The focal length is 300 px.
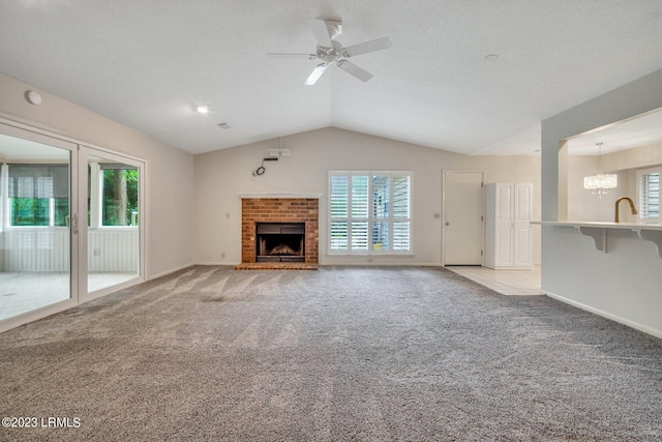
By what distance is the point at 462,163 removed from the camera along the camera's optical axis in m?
6.34

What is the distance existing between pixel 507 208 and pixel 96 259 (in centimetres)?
694

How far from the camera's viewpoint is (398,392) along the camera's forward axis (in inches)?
69.4

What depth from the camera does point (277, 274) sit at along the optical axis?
211 inches

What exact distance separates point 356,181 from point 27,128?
4895 mm

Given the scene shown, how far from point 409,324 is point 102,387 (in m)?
2.40

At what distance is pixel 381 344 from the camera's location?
245cm

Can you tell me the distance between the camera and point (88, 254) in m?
3.75

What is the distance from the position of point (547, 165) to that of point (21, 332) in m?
6.00

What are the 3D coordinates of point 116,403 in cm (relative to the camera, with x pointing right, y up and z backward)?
(-118, -100, -166)

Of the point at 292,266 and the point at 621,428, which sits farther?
the point at 292,266

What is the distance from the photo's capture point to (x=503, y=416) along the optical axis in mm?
1557

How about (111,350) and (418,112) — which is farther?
(418,112)

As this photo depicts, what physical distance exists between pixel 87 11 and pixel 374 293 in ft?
12.9

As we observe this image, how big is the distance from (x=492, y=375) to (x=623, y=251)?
225 cm

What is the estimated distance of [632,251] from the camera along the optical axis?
2.93 m

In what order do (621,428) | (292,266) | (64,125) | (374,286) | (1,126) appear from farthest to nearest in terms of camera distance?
(292,266), (374,286), (64,125), (1,126), (621,428)

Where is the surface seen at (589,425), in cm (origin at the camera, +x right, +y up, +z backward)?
(128, -101, -149)

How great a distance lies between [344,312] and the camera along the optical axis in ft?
10.8

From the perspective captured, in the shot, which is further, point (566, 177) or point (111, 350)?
point (566, 177)

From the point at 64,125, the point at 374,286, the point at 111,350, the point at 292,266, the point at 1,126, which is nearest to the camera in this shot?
the point at 111,350

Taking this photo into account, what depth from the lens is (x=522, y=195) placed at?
19.3ft

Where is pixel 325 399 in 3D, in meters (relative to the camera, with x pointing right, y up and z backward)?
(-0.03, -1.01, -1.70)
